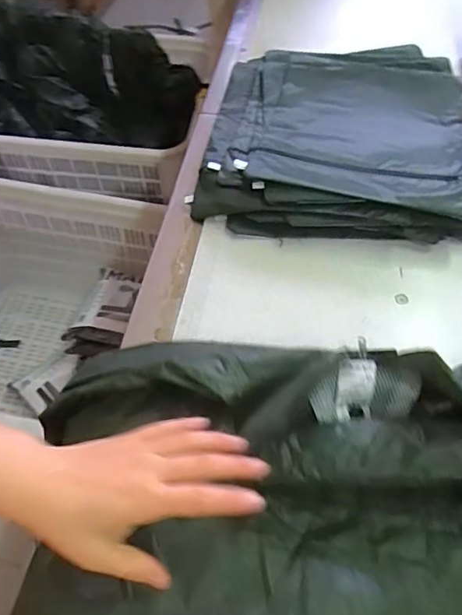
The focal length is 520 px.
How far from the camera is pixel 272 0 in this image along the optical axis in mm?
1050

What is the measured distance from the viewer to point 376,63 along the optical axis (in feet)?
2.567

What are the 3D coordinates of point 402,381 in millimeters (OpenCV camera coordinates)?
(157, 67, 467)

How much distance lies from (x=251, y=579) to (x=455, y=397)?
221 mm

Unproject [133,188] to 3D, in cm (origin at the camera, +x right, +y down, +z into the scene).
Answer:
(-27.0, -33.2, 144.8)

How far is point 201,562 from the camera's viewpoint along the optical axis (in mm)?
400

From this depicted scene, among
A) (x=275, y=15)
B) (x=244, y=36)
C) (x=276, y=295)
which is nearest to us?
(x=276, y=295)

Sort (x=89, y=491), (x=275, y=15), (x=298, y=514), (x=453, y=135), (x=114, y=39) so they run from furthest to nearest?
(x=114, y=39) → (x=275, y=15) → (x=453, y=135) → (x=298, y=514) → (x=89, y=491)

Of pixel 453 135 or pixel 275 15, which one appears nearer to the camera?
pixel 453 135

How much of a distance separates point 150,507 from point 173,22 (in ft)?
8.374

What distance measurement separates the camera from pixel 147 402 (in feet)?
1.528

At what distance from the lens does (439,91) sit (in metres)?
0.739

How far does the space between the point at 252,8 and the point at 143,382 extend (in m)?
0.768

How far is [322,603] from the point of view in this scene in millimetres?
368

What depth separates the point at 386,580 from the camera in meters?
0.382

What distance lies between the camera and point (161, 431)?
1.279ft

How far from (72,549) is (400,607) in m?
0.234

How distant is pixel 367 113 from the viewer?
72.7 cm

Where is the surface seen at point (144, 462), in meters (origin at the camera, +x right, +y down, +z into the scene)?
(-0.059, 0.107, 0.362)

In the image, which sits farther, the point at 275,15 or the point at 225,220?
the point at 275,15

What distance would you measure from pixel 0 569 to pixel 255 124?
3.530 feet

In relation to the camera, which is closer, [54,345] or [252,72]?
[252,72]

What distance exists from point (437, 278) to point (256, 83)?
1.312 ft
